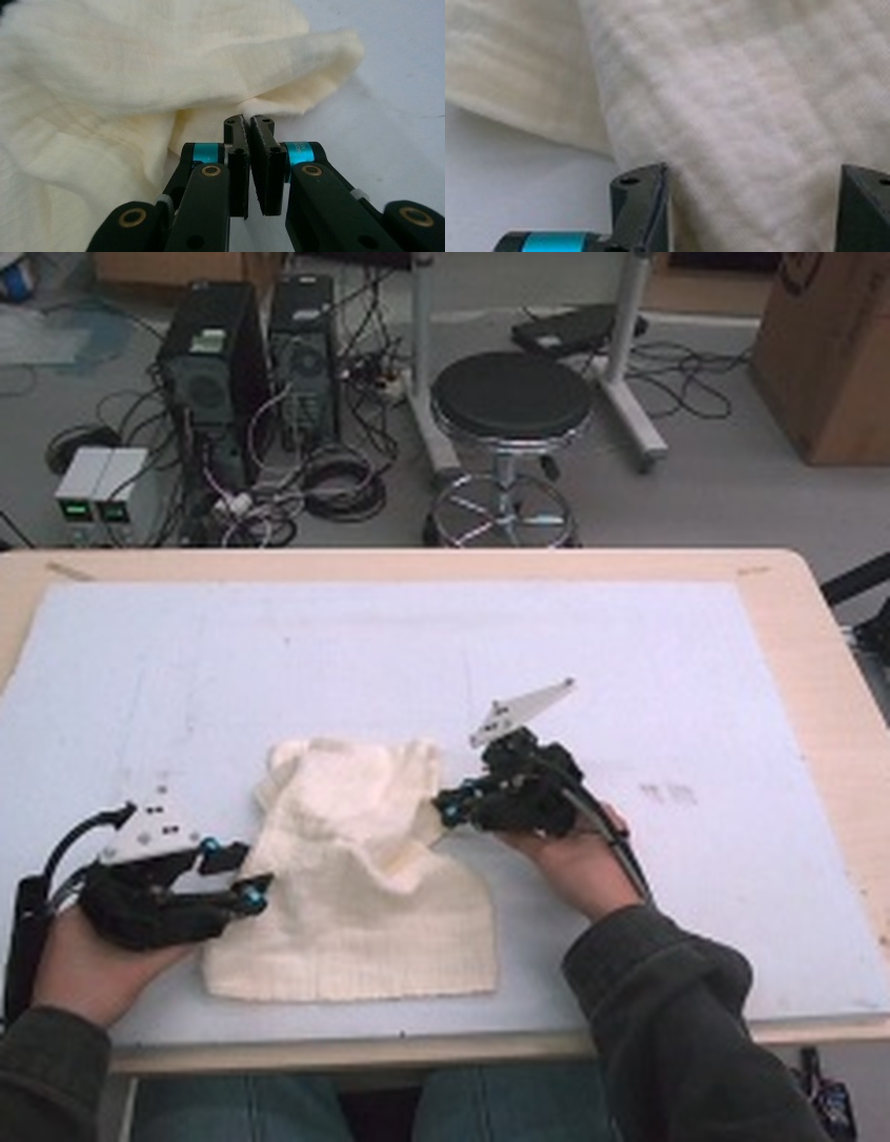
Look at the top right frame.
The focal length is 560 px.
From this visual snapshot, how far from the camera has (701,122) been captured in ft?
0.36

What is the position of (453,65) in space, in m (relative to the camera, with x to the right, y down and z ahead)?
(-0.063, -0.017, 0.172)

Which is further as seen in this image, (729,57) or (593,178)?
(593,178)

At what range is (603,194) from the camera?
0.16m

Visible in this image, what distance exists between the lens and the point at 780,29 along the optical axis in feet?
0.43

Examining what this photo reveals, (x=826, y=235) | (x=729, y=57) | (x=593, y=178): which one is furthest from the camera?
(x=593, y=178)

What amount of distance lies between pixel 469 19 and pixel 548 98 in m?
0.03

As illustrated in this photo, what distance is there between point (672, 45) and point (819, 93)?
33 mm

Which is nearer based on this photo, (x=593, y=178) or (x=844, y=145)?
(x=844, y=145)

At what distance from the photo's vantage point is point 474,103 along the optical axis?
0.551 feet

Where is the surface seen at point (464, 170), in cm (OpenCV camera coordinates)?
(-5.7, 1.3, 16.1)

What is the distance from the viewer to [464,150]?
6.53 inches

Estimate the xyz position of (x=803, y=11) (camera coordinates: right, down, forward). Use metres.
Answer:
(0.032, -0.026, 0.132)

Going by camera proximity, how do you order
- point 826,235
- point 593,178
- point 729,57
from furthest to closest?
point 593,178 → point 729,57 → point 826,235

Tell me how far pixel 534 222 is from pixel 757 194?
0.241ft

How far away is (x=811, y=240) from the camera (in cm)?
10.1

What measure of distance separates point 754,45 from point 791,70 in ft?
0.04

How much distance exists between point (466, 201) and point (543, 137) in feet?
0.09

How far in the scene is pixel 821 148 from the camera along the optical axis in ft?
0.36

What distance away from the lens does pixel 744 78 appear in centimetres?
12.3

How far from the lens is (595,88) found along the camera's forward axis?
0.17 meters

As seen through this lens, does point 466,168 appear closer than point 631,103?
No
